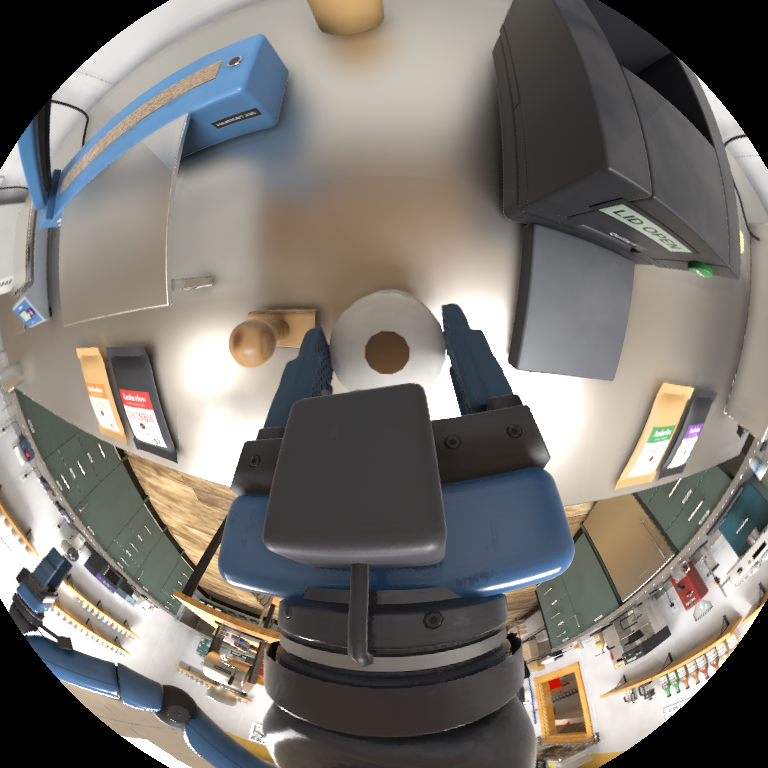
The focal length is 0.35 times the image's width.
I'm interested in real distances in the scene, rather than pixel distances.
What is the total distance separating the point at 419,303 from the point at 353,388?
64 millimetres

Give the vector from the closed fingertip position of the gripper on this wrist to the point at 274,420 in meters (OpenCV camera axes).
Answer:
(-0.045, 0.044, -0.055)

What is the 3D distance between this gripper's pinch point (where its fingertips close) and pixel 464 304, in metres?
0.08

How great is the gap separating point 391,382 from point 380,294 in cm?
5.2

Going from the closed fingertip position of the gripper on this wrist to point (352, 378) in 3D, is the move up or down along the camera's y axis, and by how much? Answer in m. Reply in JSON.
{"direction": "down", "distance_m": 0.026}

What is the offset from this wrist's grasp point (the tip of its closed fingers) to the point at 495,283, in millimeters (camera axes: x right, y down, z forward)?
(89, -51, 34)

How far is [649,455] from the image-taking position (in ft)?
0.76

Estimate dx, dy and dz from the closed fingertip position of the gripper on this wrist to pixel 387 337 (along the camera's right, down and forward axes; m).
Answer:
(0.002, 0.003, -0.007)

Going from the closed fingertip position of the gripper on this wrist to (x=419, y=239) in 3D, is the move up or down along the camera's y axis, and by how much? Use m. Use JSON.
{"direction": "up", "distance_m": 0.081}

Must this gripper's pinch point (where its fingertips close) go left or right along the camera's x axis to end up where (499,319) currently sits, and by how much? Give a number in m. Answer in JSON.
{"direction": "right", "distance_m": 0.095}

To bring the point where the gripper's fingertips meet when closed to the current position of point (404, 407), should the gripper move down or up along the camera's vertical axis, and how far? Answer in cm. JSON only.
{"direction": "down", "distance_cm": 3.4}

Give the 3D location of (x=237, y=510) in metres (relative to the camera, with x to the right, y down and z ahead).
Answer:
(-0.042, 0.037, 0.063)

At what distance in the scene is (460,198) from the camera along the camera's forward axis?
166 mm

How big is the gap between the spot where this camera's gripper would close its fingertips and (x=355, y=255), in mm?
81

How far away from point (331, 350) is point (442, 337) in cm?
6.5

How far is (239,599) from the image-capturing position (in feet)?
8.95

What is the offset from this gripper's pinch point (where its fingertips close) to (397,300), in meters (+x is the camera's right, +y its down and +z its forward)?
(0.007, -0.016, -0.015)

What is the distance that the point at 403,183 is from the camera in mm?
164

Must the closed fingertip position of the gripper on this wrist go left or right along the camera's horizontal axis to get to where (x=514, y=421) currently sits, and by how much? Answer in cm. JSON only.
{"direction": "right", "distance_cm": 3.7}

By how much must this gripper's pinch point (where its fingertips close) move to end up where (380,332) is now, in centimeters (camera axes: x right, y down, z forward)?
(-0.2, 0.0, -0.8)
